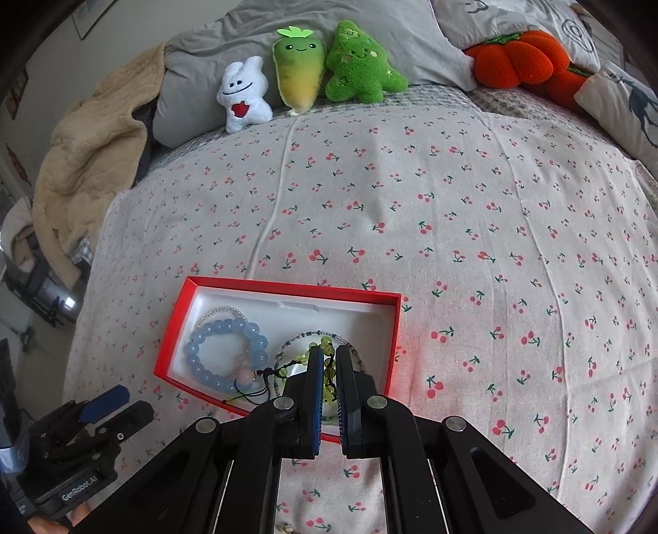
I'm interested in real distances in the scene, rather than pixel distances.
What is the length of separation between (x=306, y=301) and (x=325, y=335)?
0.089ft

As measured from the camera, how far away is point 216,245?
0.285 m

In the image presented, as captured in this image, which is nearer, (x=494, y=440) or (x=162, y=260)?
(x=494, y=440)

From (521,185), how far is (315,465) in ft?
1.170

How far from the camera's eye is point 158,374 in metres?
0.162

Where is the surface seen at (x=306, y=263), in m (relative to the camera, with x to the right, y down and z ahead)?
(-0.022, -0.024, 0.236)

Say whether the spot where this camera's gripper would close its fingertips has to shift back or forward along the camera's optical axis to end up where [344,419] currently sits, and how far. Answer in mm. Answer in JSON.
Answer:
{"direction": "back", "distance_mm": 55}

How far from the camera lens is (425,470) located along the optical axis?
0.048 meters

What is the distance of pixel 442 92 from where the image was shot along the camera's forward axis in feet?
1.325

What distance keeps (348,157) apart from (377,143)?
0.134ft

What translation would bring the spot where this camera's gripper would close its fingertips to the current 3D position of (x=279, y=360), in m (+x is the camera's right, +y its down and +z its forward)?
(-0.036, 0.013, 0.038)

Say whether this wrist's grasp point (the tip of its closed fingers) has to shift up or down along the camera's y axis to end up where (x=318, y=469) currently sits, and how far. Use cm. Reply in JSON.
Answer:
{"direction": "down", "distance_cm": 9.7}

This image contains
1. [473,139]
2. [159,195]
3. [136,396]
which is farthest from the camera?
[159,195]

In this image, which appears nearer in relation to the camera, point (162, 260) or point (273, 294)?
point (273, 294)

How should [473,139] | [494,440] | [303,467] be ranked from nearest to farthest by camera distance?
[494,440]
[303,467]
[473,139]

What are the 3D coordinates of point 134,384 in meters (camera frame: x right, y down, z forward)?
(-0.231, 0.112, 0.217)

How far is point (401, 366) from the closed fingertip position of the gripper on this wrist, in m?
0.078

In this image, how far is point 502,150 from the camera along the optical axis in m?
0.238

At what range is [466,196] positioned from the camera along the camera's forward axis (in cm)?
23.8

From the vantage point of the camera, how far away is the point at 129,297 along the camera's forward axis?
302 millimetres

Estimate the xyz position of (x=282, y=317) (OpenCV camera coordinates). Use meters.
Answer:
(-0.035, 0.021, 0.183)

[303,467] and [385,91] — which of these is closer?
[303,467]

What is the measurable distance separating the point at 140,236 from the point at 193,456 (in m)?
0.498

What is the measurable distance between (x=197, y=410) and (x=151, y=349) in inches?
4.06

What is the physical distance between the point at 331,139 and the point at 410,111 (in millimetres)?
131

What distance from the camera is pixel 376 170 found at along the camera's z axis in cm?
26.3

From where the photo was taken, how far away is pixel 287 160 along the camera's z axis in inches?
12.22
